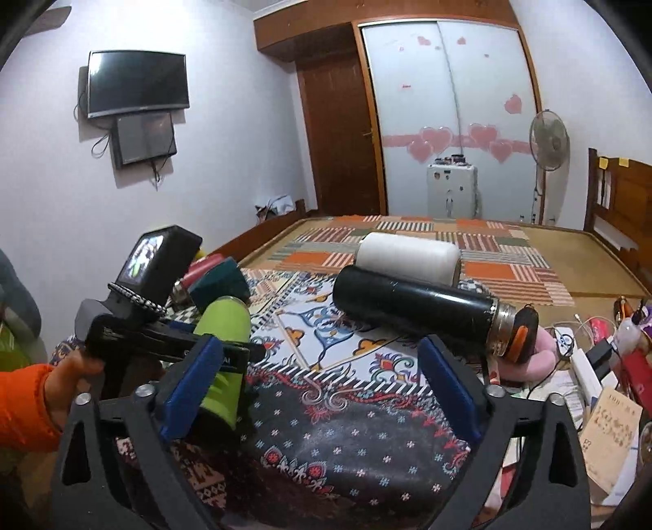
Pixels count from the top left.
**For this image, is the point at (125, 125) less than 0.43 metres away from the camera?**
no

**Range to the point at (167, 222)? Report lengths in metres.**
1.324 metres

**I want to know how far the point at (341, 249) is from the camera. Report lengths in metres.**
1.057 metres

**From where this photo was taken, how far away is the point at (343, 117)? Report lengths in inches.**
97.3 inches

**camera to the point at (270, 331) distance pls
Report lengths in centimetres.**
32.1 centimetres

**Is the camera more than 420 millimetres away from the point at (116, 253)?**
yes

